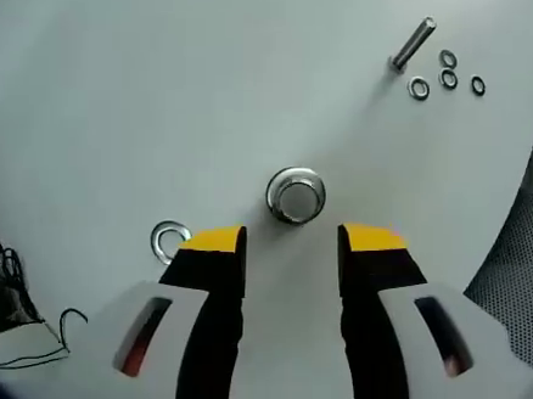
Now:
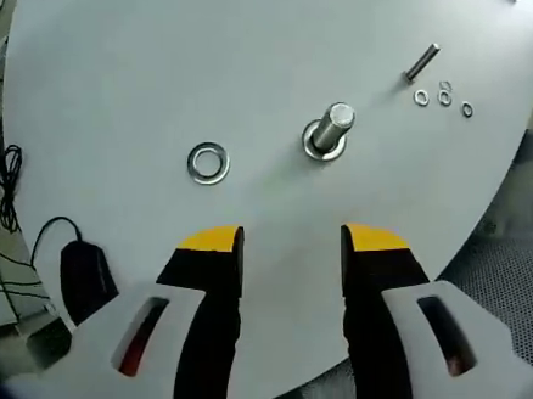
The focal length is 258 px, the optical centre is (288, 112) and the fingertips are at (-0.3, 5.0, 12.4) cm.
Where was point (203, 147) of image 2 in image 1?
[164, 226]
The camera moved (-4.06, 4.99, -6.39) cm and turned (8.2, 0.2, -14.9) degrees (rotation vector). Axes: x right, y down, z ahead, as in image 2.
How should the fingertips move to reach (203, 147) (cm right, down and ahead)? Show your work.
Match in image 1: (164, 226)
Lens distortion: too large to triangulate
Depth ≈ 21.1 cm
Right of the camera ≈ -7.2 cm
Down from the camera ≈ 3.0 cm
Offset = (right, down, depth) - fingertips = (-7.2, 3.0, 21.1) - (-0.3, 5.0, 12.4) = (-6.9, -2.0, 8.7) cm
Between the fingers? no
